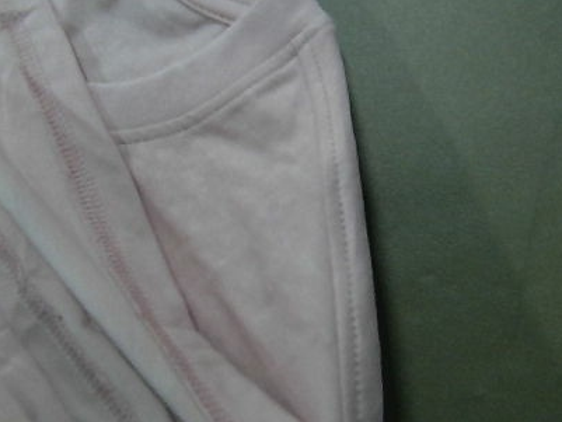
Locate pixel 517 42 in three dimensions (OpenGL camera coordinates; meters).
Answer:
(0.067, 0.048, -0.186)

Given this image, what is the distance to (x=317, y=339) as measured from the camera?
18.7cm

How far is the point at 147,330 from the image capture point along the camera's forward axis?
19.9cm

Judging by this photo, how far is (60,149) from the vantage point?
21.5 centimetres

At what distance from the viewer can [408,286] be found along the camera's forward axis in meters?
0.187

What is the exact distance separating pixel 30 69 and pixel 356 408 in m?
0.155

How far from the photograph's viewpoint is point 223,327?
198mm

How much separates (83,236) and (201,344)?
2.07 inches

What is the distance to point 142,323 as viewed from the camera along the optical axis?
200 mm

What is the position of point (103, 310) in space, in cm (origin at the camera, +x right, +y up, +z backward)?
(-5.6, -3.1, -20.3)

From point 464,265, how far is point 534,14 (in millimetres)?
74

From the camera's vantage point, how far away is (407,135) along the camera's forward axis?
0.191 metres

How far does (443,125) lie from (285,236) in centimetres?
5.6

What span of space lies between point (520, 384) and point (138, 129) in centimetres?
13.8

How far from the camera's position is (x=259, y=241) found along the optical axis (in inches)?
7.74

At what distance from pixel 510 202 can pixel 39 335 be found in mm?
151

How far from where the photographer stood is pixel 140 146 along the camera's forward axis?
210 mm

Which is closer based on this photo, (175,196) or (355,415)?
(355,415)

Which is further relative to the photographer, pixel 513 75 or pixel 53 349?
pixel 53 349

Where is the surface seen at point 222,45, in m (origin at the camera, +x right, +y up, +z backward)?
(-0.019, 0.052, -0.205)

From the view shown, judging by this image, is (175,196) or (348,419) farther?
(175,196)
